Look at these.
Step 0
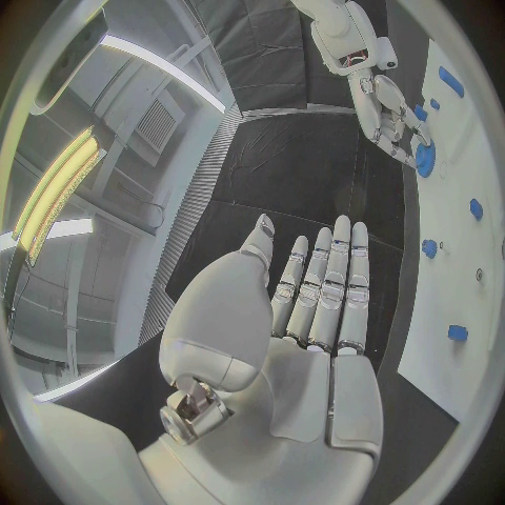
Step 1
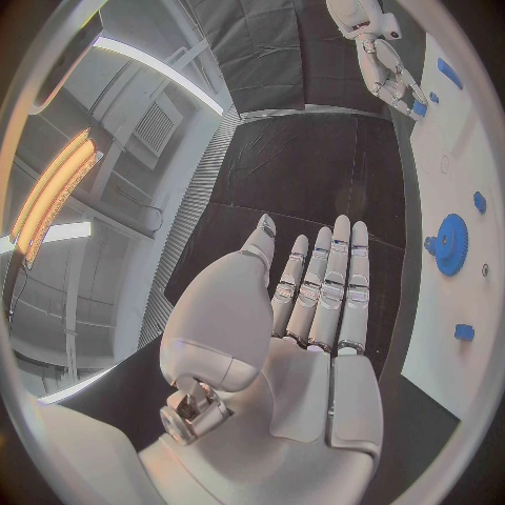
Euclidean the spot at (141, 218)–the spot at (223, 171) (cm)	142
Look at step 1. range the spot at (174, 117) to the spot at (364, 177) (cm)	234
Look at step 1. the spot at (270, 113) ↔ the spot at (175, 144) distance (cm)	152
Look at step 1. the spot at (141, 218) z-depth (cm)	161
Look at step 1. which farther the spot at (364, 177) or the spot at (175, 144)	spot at (175, 144)
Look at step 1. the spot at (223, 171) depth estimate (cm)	110
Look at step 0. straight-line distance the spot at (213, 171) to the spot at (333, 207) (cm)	102
